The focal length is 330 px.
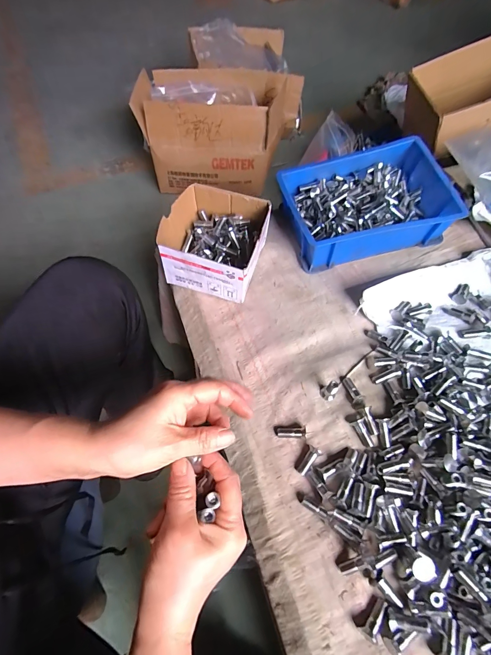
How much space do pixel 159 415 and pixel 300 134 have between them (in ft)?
4.728

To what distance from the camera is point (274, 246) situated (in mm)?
565

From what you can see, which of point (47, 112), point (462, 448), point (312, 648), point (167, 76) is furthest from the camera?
point (47, 112)

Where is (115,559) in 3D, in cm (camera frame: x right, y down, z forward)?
(-23.8, 42.3, 59.6)

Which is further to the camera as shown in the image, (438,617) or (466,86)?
(466,86)

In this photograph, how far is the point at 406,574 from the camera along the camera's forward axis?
330 millimetres

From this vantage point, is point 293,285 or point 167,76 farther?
point 167,76

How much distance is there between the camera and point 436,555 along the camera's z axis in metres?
0.340

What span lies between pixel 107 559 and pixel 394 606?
0.504 meters

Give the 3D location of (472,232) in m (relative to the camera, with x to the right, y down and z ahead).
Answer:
(0.414, -0.173, 0.594)

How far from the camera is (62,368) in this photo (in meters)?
0.385

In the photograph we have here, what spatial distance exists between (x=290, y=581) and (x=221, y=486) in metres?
0.173

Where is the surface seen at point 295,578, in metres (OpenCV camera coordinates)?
(0.051, 0.259, 0.337)

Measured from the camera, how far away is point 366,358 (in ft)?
1.526

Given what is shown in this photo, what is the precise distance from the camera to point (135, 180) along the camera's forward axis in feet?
3.897

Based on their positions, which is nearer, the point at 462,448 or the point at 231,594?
the point at 462,448

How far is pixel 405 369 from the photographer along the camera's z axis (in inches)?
17.53

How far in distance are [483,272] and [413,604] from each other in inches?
19.03

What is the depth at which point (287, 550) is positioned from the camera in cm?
34.6

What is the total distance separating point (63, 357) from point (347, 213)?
0.467m

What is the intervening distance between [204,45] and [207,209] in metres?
1.019

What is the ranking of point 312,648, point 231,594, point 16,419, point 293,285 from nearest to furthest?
point 16,419
point 312,648
point 293,285
point 231,594

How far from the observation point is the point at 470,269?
0.544 m
